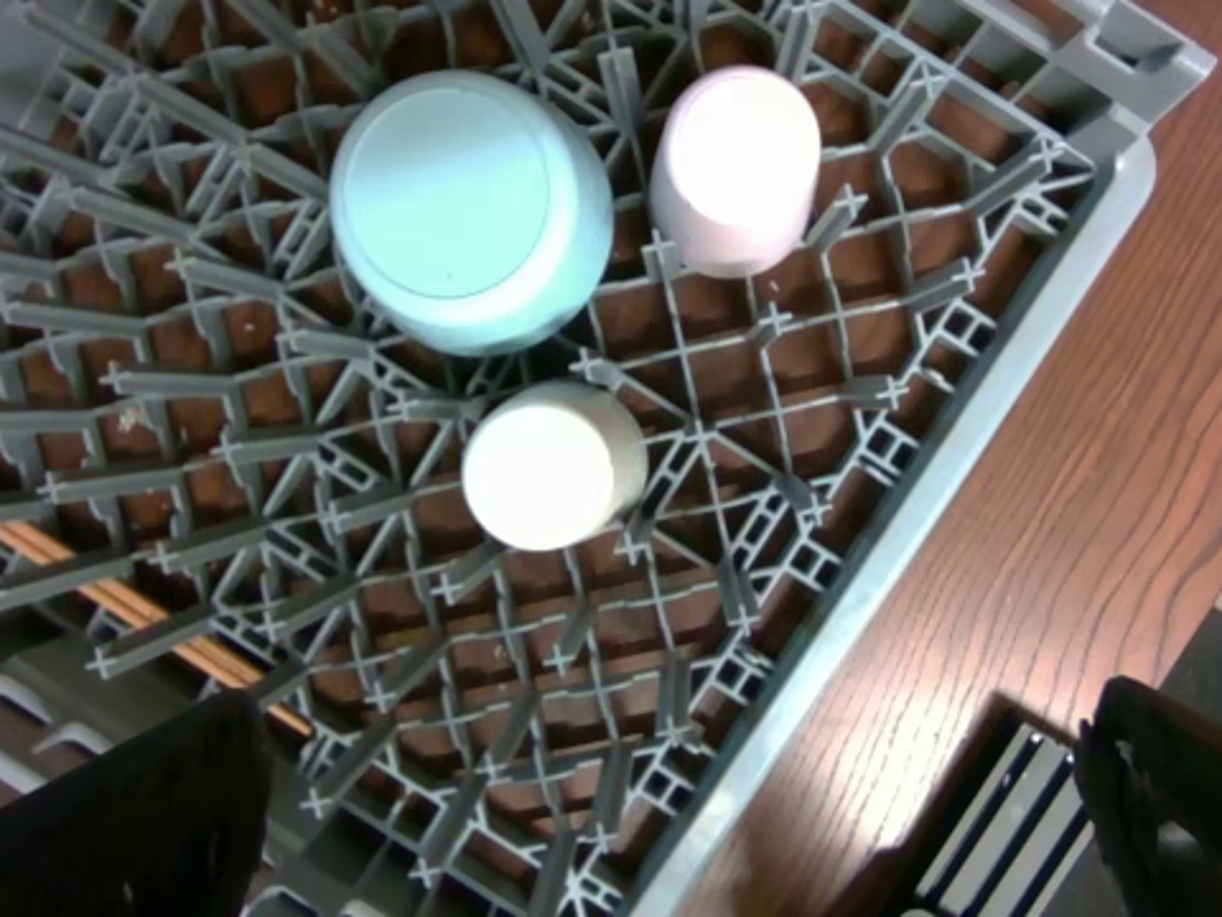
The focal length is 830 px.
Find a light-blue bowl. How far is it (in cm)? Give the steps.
Position in the image: (469, 177)
Opposite edges: (368, 107), (573, 312)
Apparent size = √((573 - 368)² + (312 - 107)²) = 290 px
Physical size ≈ 11.2 cm
Distance = focal length · physical size / apparent size = 830 · 11.2 / 290 = 32.1 cm
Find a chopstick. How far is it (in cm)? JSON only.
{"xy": [136, 610], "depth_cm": 41.3}
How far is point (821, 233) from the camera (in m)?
0.394
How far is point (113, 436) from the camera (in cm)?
42.5
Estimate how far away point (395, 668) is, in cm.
41.4
